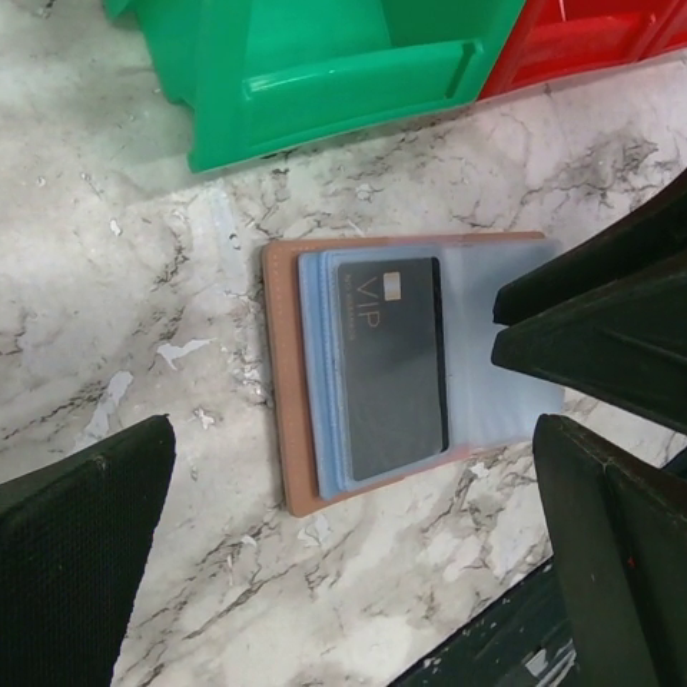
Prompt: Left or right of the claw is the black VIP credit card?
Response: right

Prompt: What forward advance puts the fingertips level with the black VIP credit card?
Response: 8.5 cm

